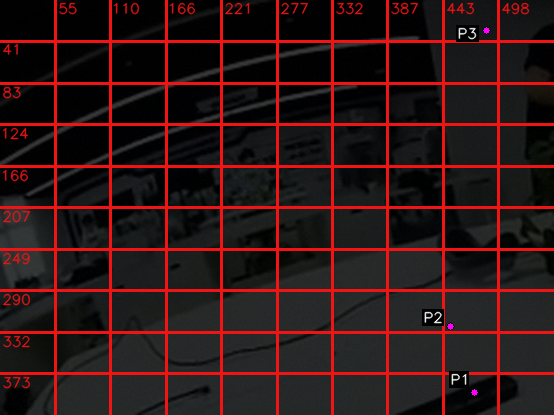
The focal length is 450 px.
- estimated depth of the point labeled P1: 0.40 m
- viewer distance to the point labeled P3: 2.79 m
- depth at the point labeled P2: 0.60 m
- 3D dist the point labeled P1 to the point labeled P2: 0.20 m
